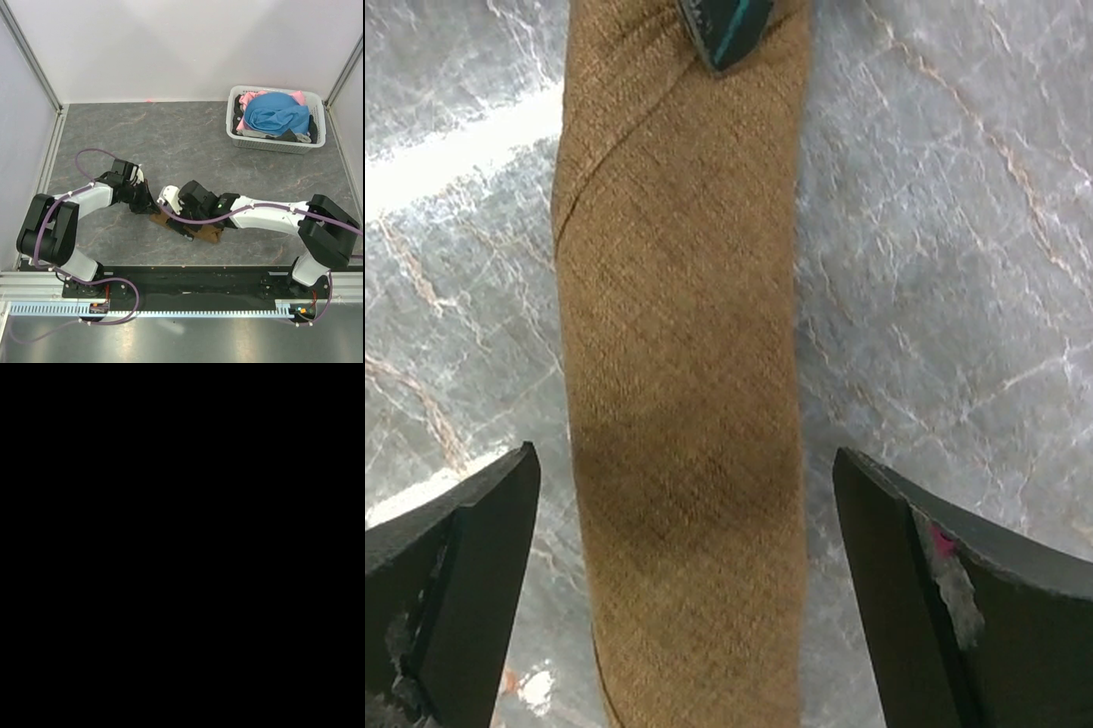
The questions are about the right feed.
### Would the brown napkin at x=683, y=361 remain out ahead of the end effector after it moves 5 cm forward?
no

